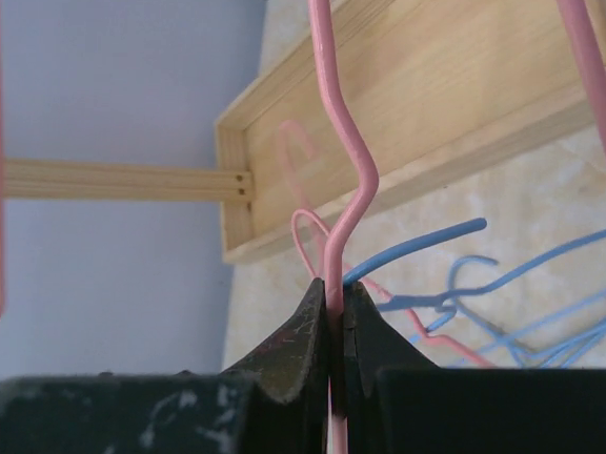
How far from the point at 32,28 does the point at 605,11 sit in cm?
66.4

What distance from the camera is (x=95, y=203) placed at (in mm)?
704

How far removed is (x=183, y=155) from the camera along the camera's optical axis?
0.76m

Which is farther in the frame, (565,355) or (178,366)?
(178,366)

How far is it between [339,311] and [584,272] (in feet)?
0.94

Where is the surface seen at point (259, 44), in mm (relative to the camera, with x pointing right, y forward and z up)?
(-74, 796, 316)

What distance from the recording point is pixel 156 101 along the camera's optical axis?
0.72 m

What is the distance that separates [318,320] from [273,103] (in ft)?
2.04

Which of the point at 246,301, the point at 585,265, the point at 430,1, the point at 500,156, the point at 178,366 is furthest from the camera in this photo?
the point at 178,366

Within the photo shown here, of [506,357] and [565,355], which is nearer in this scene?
[565,355]

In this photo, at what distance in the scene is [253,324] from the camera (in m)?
0.73

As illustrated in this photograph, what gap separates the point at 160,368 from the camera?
800 millimetres

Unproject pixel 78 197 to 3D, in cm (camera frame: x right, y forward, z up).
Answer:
(-27.5, 59.3, 3.7)

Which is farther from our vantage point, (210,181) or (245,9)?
(245,9)

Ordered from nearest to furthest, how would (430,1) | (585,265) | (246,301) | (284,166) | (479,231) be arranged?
(585,265) < (479,231) < (430,1) < (284,166) < (246,301)

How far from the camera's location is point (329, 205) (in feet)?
1.62

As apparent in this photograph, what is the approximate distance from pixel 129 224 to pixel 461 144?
0.55 metres

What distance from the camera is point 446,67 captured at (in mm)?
427

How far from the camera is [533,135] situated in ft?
1.07

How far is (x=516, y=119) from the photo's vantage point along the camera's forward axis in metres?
0.32

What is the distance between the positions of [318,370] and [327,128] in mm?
524

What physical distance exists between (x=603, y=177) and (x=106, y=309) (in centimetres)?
69.4

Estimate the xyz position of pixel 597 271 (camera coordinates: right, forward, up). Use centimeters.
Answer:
(21.5, 31.0, -3.3)
